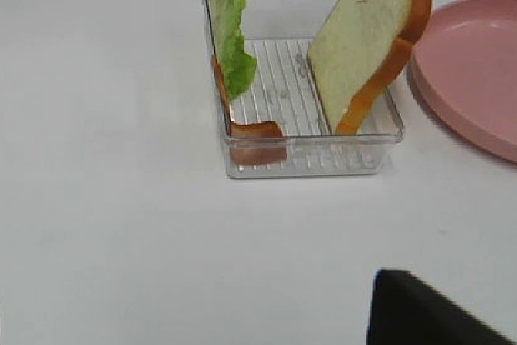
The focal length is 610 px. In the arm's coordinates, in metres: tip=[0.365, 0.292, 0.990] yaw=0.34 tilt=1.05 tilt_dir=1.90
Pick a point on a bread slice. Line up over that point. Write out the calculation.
Bread slice: pixel (360, 50)
Where the gripper would land: below the image
Offset right in the image: about 0.149 m
Offset up in the image: about 0.316 m
Image right, in the arm's axes = (cos(yaw), sin(yaw)) = (cos(0.34), sin(0.34)) = (0.943, 0.333)
Image up, in the arm's axes = (-sin(yaw), cos(yaw)) = (-0.333, 0.943)
Move = offset right * image right + offset up * image up = 0.149 * (0.943, 0.333) + 0.316 * (-0.333, 0.943) = (0.035, 0.348) m
Goal = tip + move = (0.365, 0.292) + (0.035, 0.348) = (0.400, 0.640) m
Length of the move = sqrt(0.035^2 + 0.348^2) = 0.350 m
Lined up to begin with (within 0.02 m)? 0.350 >= 0.02, so no
